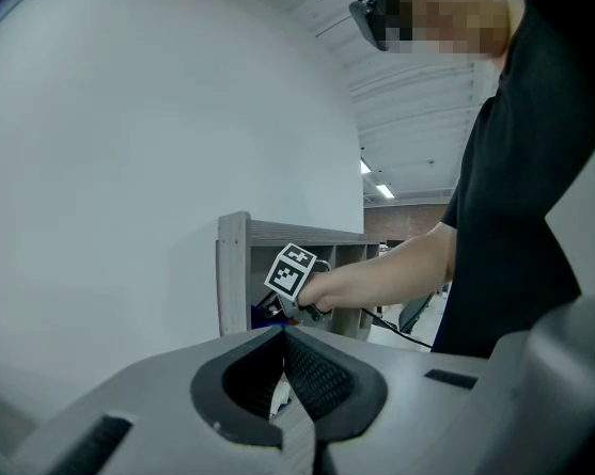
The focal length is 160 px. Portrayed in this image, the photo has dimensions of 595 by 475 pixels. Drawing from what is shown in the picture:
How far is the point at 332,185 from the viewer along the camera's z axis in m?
0.76

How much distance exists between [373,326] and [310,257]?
94.2 centimetres

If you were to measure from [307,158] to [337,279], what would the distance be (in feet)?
1.69

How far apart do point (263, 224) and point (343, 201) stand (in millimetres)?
549

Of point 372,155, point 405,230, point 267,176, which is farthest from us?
point 405,230

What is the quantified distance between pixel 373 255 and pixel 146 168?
1.06 metres

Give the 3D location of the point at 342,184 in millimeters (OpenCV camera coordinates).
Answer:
(241, -286, 840)

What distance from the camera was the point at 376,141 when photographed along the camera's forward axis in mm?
2301

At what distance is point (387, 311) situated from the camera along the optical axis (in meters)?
2.64

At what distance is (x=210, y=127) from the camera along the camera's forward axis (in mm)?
336

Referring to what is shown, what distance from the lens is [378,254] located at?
913mm

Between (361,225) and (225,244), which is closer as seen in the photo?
(225,244)

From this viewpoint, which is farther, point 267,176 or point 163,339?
point 267,176

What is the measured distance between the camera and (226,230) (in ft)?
1.03

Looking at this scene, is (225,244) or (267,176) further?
(267,176)

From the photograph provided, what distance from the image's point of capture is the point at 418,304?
1.04 meters

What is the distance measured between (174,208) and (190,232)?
62 millimetres

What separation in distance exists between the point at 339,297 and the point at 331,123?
0.91 m

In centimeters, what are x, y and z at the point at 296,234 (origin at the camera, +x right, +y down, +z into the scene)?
(-0.3, -1.1, 53.7)

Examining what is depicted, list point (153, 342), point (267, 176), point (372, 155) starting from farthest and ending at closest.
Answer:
point (372, 155) > point (267, 176) > point (153, 342)

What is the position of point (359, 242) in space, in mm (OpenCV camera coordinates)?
(259, 21, 658)

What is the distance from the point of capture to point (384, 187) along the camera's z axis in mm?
3450

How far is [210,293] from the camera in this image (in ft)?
1.11
